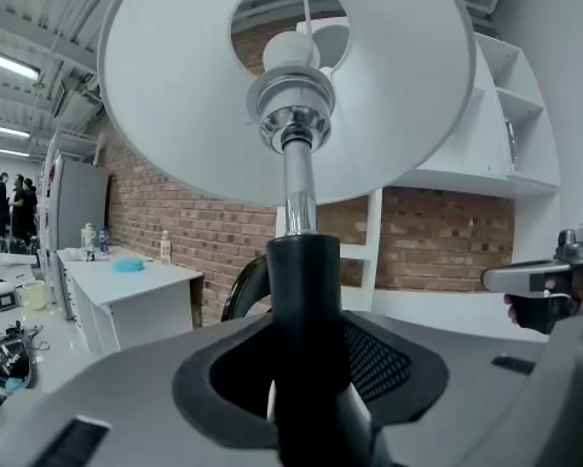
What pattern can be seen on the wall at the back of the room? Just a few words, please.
Rows of bricks

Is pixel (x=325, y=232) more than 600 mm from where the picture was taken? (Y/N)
Y.

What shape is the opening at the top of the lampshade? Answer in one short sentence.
The opening is round.

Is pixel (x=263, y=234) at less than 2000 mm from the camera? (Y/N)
Y.

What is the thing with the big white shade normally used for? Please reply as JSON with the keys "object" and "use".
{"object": "lamp", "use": "lighting up a room or desk"}

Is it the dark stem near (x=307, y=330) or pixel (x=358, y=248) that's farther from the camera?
It would be pixel (x=358, y=248).

